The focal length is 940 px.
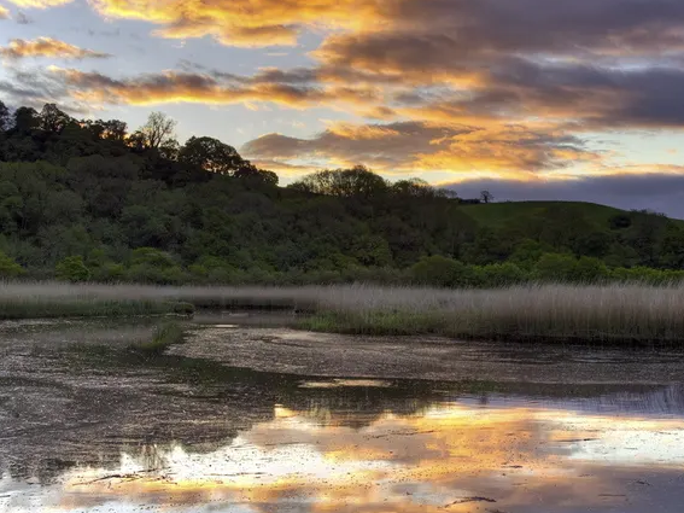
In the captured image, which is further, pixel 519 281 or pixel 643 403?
pixel 519 281

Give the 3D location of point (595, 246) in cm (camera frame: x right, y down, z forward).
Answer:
(1752, -64, 6423)

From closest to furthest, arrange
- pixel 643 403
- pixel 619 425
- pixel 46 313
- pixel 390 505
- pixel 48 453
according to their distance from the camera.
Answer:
pixel 390 505
pixel 48 453
pixel 619 425
pixel 643 403
pixel 46 313

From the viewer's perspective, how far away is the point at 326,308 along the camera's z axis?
30.6 meters

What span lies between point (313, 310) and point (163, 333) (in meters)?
13.7

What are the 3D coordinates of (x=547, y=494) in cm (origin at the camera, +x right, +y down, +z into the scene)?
(140, 163, 636)

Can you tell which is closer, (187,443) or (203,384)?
(187,443)

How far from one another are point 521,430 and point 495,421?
569 mm

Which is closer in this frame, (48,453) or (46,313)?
(48,453)

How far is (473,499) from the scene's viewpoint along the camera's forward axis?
20.5 feet

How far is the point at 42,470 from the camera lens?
7.12 meters

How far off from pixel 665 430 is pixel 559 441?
4.32ft

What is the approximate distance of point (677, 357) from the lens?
55.5 feet

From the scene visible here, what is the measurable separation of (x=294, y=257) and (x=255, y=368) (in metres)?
57.5

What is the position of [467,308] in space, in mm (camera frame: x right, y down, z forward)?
(3209, 1331, 23841)

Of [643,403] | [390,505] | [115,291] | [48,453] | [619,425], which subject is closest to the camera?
[390,505]

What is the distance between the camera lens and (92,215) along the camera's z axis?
243ft

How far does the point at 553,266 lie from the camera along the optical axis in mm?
39051

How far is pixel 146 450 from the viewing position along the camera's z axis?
791 centimetres

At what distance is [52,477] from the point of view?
22.5ft

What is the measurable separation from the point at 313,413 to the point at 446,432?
1.82 m

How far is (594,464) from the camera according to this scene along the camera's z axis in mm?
7378

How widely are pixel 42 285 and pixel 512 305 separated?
2320 cm
